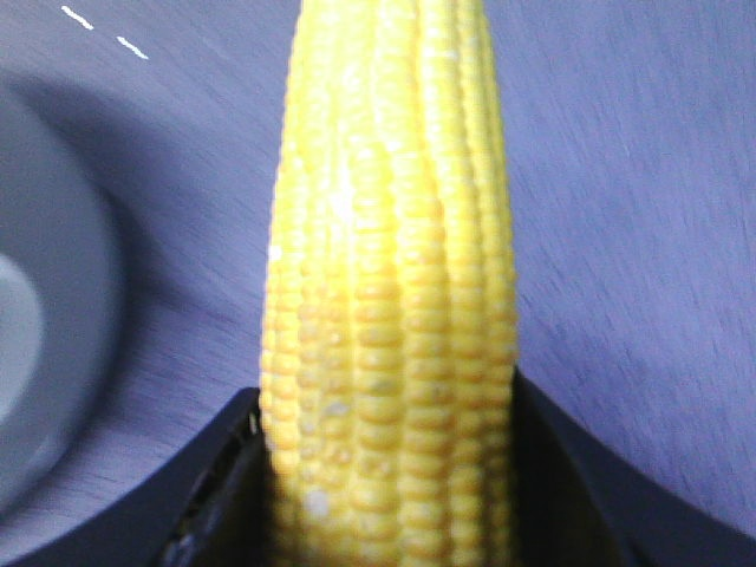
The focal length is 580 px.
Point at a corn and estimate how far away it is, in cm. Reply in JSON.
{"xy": [386, 360], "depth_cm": 8.9}
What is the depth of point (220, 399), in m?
0.296
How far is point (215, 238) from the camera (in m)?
0.328
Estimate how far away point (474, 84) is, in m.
0.106
